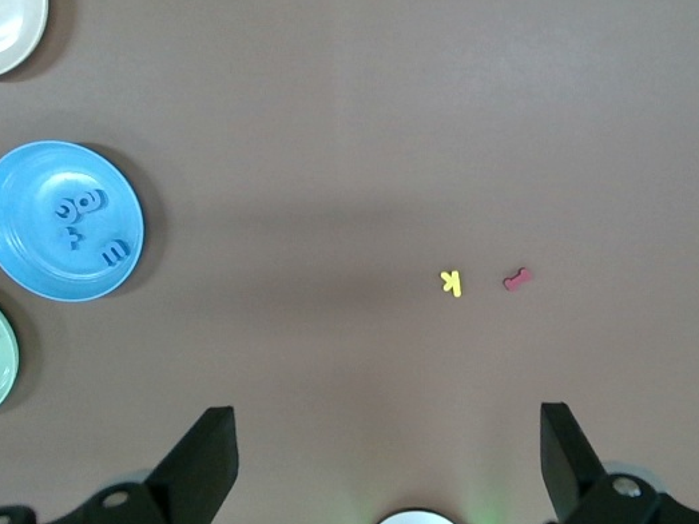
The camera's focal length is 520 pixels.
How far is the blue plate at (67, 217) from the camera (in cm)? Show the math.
Actual size ~ 19.7 cm
Edge pixels: (68, 143), (68, 301)
Size in pixels = 301 - 143 = 158 px
Depth = focal length * actual size / size in pixels = 520 * 19.7 / 158 = 64.8 cm
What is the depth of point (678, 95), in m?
0.598
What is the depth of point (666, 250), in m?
0.635
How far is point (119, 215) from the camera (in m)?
0.635
